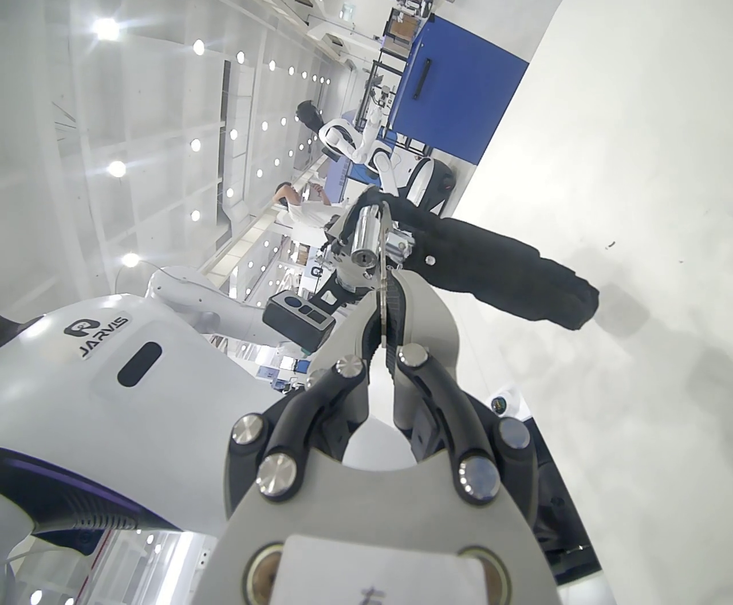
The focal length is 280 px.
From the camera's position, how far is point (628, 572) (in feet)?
0.610

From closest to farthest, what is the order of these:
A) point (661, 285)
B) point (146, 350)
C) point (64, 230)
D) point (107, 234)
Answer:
point (661, 285) < point (146, 350) < point (64, 230) < point (107, 234)

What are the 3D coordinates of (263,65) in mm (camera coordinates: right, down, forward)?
(-1930, -4150, 4921)

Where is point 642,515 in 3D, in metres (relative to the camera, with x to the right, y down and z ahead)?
(0.217, 0.178, 0.195)

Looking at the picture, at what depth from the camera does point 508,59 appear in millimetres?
987

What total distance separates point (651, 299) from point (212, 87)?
574.5cm

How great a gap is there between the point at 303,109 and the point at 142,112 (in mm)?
2900

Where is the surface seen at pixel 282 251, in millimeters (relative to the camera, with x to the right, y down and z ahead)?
(-1922, -878, 6296)

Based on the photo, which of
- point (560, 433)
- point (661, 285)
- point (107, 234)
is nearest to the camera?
point (661, 285)

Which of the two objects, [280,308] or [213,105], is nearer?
[280,308]

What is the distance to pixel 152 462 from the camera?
0.991 ft

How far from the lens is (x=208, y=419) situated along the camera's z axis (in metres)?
0.365

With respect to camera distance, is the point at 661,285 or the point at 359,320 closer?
the point at 359,320

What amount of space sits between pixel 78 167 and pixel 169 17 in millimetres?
2174

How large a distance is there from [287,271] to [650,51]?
20.522 ft

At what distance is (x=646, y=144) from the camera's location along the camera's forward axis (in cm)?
28.8

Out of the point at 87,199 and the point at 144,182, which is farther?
the point at 144,182

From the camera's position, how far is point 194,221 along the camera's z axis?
4833mm

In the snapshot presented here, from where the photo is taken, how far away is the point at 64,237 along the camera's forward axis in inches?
118.06

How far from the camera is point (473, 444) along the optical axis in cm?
6.3

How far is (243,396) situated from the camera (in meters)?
0.427

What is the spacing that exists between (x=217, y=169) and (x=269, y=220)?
5.288 ft

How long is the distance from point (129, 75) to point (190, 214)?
83.59 inches
